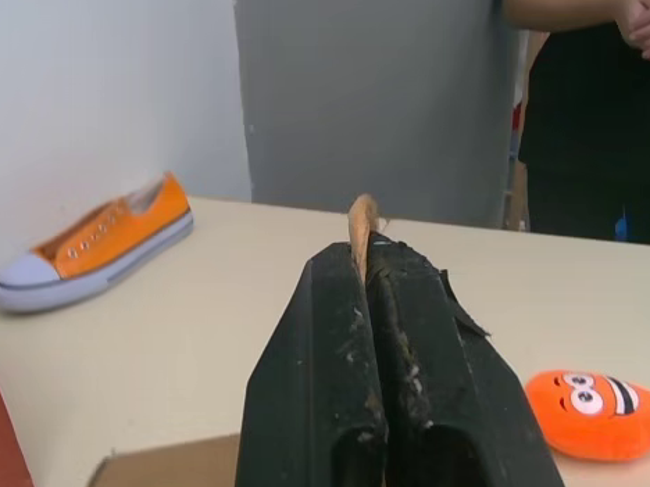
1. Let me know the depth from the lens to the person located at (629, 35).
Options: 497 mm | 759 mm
759 mm
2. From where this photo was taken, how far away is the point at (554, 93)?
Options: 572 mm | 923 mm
923 mm
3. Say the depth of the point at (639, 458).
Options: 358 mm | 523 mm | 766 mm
358 mm
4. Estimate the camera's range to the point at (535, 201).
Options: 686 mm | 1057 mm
1057 mm
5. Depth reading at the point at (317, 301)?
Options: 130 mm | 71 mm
71 mm
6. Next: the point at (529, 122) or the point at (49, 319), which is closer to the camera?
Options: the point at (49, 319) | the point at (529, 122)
the point at (49, 319)
